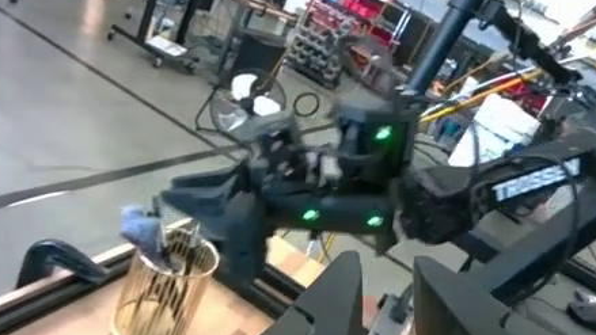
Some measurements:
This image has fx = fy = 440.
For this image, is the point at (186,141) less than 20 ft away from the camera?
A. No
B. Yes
B
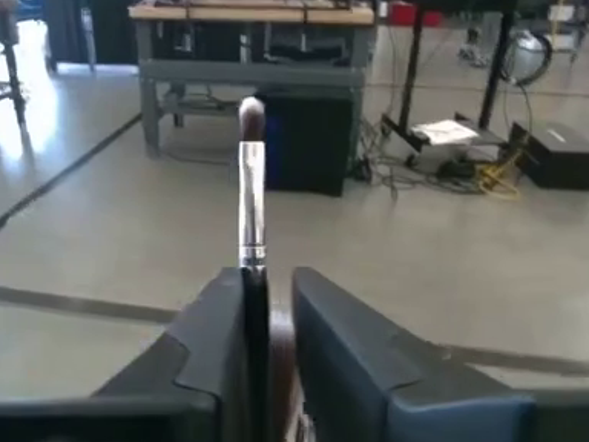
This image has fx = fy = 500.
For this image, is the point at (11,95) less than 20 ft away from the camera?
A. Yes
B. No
A
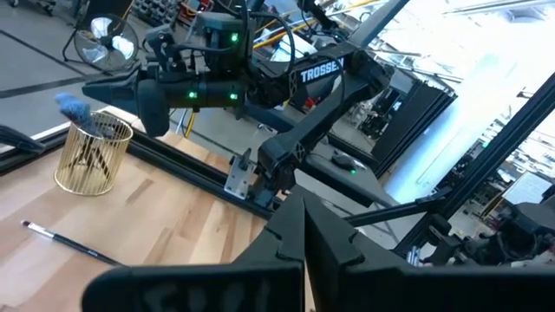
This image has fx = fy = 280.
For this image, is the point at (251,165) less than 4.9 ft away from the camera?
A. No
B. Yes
B
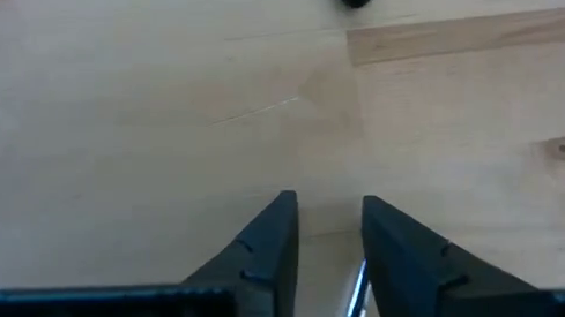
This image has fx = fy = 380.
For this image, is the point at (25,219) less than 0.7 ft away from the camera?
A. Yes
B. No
A
